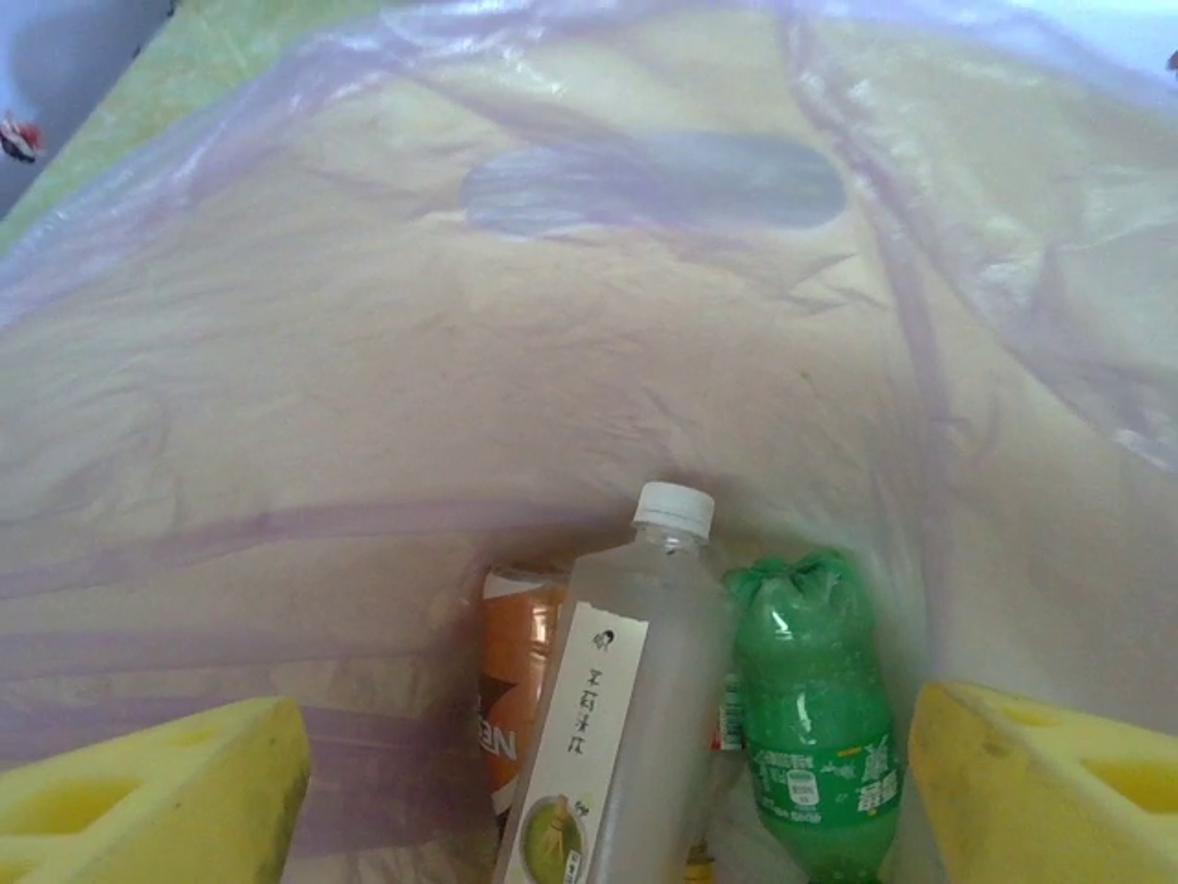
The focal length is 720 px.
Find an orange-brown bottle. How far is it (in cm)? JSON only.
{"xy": [512, 645], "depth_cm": 30.1}
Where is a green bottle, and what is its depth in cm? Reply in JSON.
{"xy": [810, 719], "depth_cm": 27.7}
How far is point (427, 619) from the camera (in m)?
0.299
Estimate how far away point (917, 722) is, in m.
0.092
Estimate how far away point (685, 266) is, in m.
0.183
